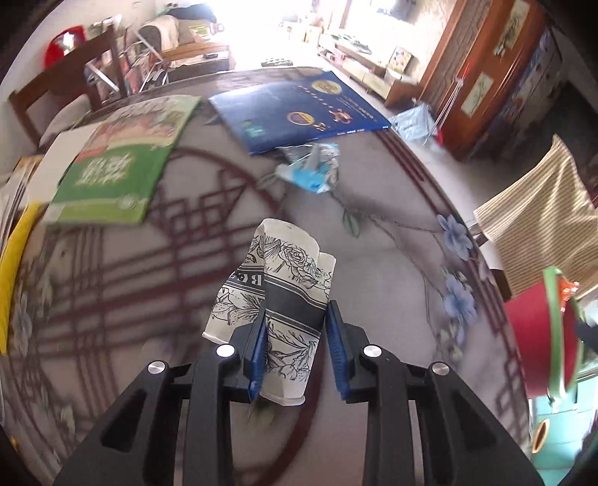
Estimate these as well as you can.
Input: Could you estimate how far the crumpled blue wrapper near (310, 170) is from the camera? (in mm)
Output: around 199 millimeters
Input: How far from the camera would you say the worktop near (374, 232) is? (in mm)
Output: around 223 millimeters
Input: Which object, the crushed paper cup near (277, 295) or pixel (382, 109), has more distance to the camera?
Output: pixel (382, 109)
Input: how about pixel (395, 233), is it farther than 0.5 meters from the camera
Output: no
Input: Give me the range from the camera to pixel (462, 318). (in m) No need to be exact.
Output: around 0.19 meters
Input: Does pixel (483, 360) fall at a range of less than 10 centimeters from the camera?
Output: no
